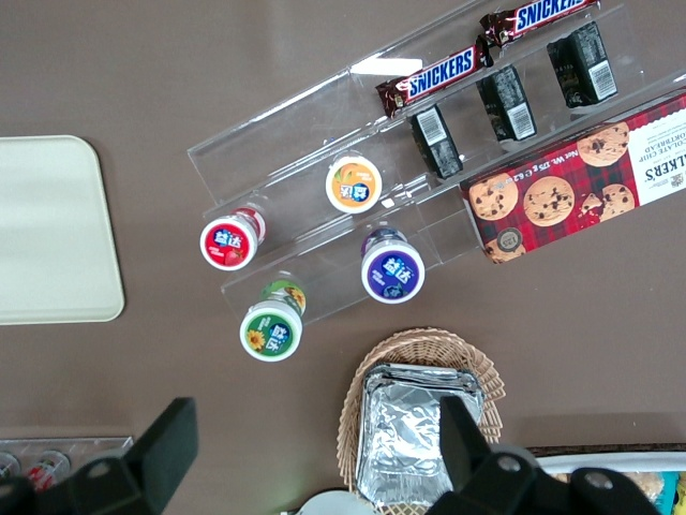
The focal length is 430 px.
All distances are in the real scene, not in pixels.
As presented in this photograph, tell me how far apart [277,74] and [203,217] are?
0.689 feet

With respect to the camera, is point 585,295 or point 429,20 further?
point 585,295

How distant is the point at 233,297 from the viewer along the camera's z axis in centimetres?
54.3

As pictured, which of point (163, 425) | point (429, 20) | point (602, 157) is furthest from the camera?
point (429, 20)

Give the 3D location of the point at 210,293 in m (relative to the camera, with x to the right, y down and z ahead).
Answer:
(-0.198, 0.056, 0.605)

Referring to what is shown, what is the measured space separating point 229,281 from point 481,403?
0.373m

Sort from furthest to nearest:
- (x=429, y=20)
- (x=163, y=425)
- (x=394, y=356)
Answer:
(x=394, y=356)
(x=429, y=20)
(x=163, y=425)

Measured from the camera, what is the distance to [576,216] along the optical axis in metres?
0.414

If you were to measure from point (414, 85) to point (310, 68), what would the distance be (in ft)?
0.520

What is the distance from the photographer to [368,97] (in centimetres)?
53.5

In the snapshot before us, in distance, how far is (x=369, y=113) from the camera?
0.538 meters

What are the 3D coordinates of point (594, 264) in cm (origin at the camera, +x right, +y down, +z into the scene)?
(34.3, 1.4, 59.9)

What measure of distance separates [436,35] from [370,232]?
26.1cm

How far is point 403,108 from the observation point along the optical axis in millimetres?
452

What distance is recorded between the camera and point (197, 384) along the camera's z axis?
2.101 ft

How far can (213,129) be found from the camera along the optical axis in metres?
0.548

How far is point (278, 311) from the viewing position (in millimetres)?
376

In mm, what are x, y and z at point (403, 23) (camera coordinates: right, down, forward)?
(66, -282, 521)

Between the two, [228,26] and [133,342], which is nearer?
[228,26]

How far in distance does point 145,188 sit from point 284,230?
7.58 inches

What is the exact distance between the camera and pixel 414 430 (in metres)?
0.565

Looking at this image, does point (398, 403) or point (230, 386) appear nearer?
point (398, 403)

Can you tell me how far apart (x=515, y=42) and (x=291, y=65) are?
261mm
